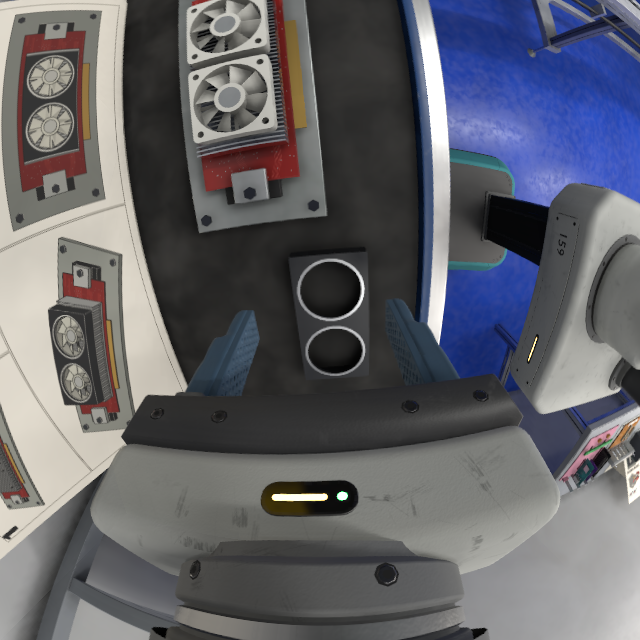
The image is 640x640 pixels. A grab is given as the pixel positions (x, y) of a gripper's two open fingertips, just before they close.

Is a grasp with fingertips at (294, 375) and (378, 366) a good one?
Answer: No

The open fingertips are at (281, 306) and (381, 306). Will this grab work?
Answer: Yes

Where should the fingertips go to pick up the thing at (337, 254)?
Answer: [[285, 320], [379, 312]]

